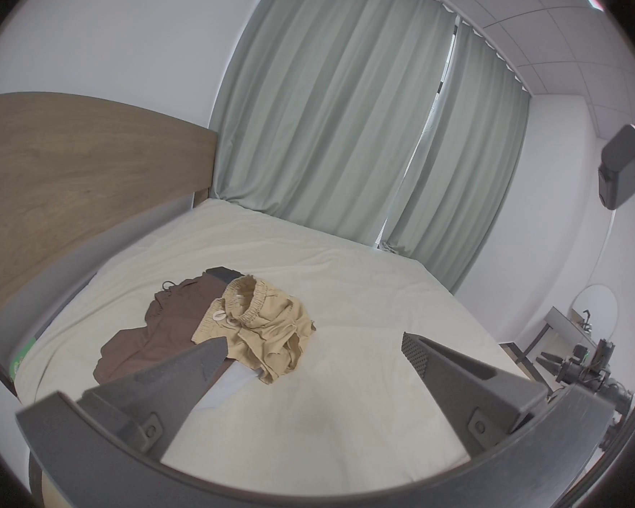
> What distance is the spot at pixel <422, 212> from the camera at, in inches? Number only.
59.3
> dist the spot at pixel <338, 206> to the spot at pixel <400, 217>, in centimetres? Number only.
58.5
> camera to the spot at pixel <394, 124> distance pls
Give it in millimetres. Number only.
1160
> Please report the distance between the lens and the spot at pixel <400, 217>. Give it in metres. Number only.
1.565
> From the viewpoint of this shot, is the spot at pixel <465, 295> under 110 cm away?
no
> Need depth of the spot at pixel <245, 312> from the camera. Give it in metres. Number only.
0.376
